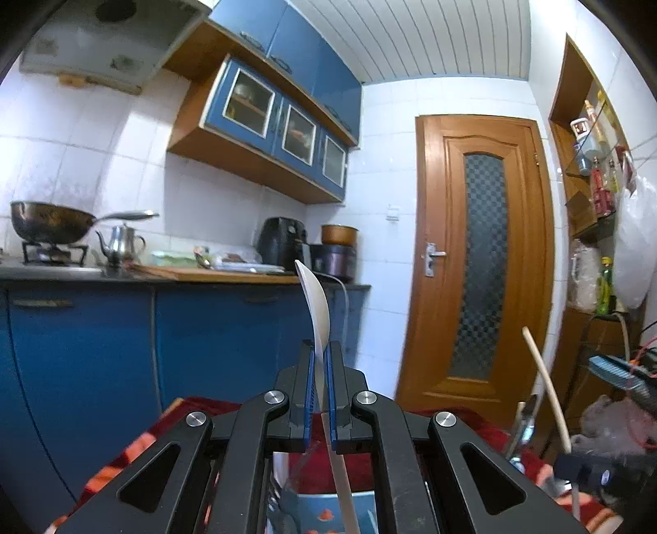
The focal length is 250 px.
which one closer to camera, the spoon located at (x=316, y=304) or point (x=488, y=179)?
spoon located at (x=316, y=304)

Which has more distance from the camera: point (x=368, y=120) or point (x=212, y=159)?
point (x=368, y=120)

From this vantage point, how far off is point (x=243, y=352)? (in millimetres) Number only.
760

From where this photo was taken, how far away is point (x=378, y=302)? (in millimetres) Number only.
1525

Report the depth value at point (x=348, y=358). (in millimetres) Number only.
1463

Let me know the depth of point (x=483, y=273). (in millimetres) Number only.
1167

